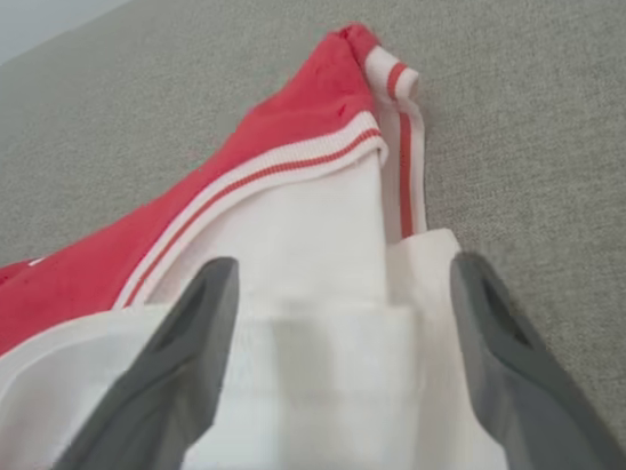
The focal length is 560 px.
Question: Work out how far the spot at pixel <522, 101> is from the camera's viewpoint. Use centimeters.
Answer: Around 16.3 centimeters

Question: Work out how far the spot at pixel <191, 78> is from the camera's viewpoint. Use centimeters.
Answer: Around 26.7 centimeters

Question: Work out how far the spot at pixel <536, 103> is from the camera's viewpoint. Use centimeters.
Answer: Around 16.0 centimeters

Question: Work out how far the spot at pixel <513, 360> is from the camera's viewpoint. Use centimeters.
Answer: Around 7.8 centimeters

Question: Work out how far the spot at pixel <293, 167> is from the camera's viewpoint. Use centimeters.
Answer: Around 14.6 centimeters

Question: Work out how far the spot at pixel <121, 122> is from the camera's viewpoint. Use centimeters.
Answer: Around 27.3 centimeters

